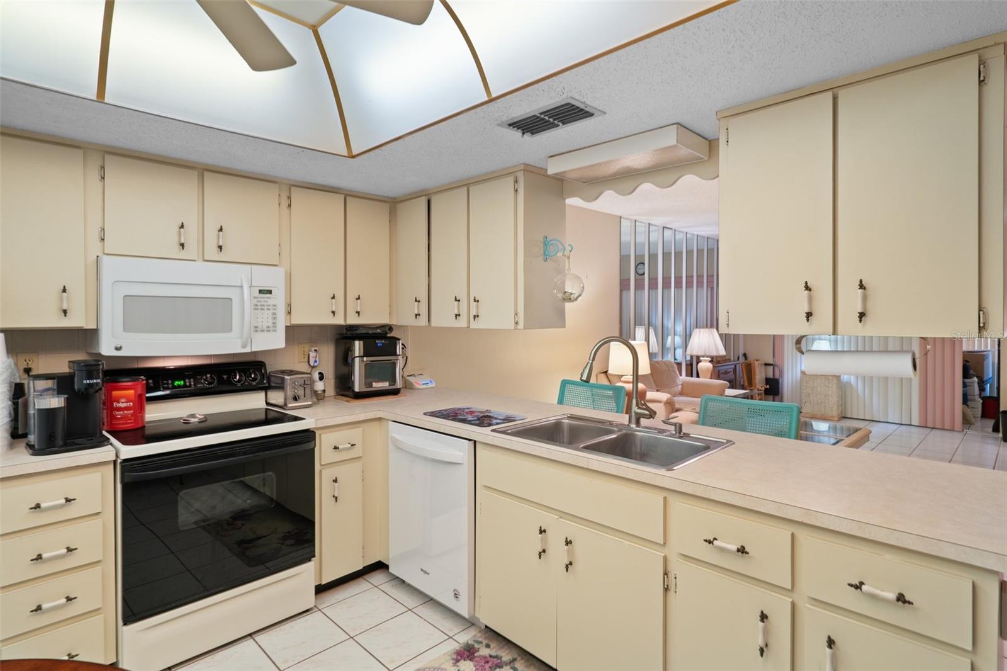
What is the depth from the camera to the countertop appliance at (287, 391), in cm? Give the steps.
Opposite edges: (266, 393), (313, 393)
Actual size parallel to the image plane ≈ 26.5 cm
Size in pixels = 313 - 266 = 47 px
Focal length ≈ 500 px
Distance = focal length * actual size / size in pixels = 500 * 26.5 / 47 = 281.9 cm
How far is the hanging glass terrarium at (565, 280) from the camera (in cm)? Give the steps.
Opposite edges: (552, 237), (572, 303)
Actual size parallel to the image plane ≈ 32.7 cm
Size in pixels = sqrt((572 - 552)^2 + (303 - 237)^2) = 69 px
Distance = focal length * actual size / size in pixels = 500 * 32.7 / 69 = 237.0 cm
